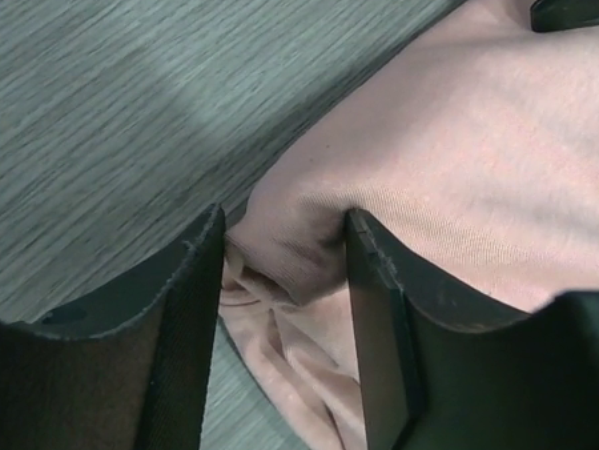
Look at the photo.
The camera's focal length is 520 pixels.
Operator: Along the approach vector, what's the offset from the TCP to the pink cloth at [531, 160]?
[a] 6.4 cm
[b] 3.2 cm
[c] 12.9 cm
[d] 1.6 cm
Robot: b
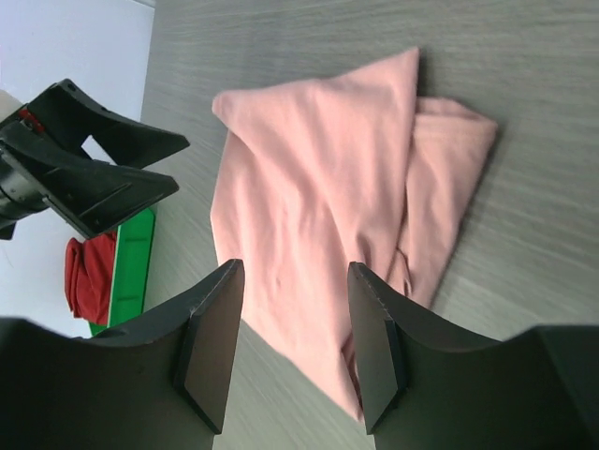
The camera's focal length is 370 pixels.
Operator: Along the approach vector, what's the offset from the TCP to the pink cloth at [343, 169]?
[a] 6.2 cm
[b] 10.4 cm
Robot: b
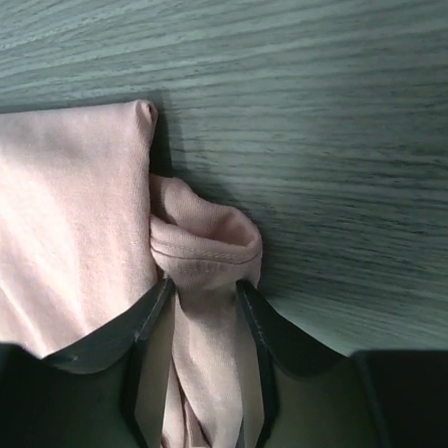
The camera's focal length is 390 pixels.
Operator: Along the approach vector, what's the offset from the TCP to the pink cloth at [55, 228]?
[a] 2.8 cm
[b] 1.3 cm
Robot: a
